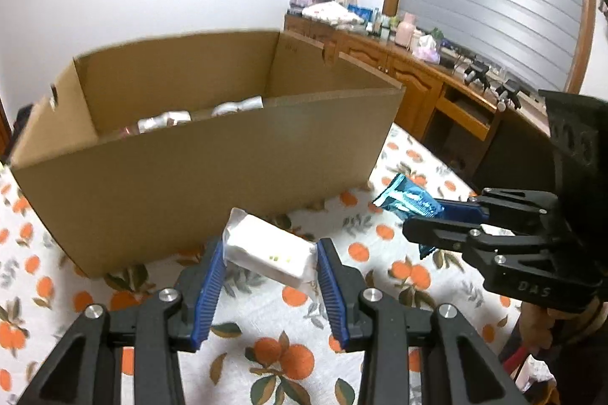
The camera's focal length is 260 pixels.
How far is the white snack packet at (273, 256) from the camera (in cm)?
12.2
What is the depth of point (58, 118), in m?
0.161
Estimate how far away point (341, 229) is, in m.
0.235
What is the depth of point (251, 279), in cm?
19.0
